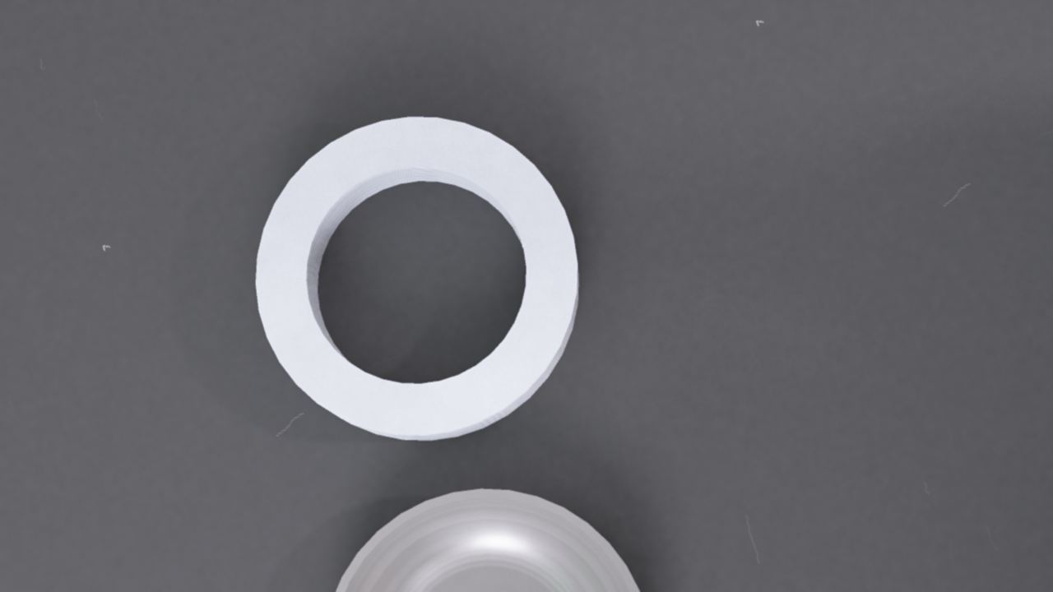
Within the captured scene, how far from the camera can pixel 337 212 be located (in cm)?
63.5

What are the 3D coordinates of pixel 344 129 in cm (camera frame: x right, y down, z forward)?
(-6.6, -6.0, 65.3)

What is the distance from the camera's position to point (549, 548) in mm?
617

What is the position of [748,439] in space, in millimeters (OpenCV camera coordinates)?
(77, 50, 629)

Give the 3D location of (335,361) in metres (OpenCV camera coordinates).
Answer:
(-0.065, 0.022, 0.616)

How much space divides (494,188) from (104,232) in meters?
0.14

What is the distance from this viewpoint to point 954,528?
0.62 metres

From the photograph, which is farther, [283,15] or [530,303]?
[283,15]

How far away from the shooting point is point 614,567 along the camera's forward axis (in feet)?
1.98

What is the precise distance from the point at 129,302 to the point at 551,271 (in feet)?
0.51

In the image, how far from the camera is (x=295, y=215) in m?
0.62

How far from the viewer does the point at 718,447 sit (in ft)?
2.06

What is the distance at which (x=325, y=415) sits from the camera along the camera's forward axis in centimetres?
63.7

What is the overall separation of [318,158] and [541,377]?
109 millimetres

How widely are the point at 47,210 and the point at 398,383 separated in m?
0.15

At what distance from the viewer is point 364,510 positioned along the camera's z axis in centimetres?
63.1

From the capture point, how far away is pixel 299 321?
0.62 meters

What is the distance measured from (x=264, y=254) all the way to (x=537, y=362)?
0.334ft

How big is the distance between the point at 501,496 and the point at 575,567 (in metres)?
0.04
